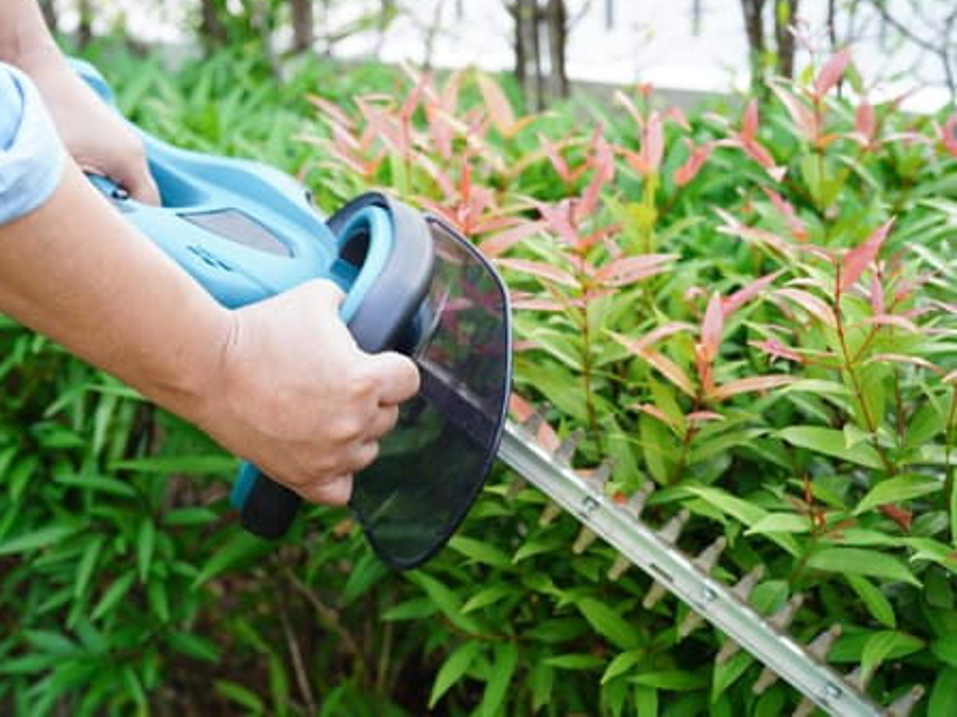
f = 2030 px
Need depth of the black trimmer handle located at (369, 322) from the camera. The estimated depth of the black trimmer handle located at (369, 322) from the camera is 107.1 cm.
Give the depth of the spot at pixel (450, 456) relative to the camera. Seen from the camera, the spot at pixel (450, 456) lies at a depth of 115.0 cm.
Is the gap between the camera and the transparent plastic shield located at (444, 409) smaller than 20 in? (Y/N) N.
